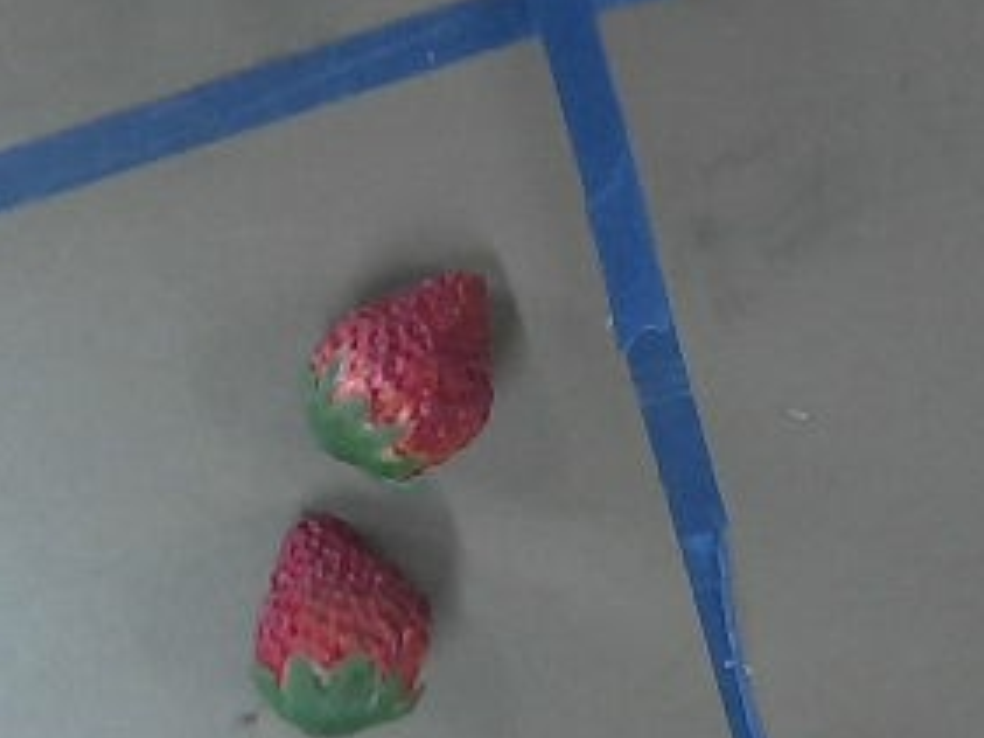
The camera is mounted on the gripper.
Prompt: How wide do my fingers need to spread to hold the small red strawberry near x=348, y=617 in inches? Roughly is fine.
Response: About 1 inch.

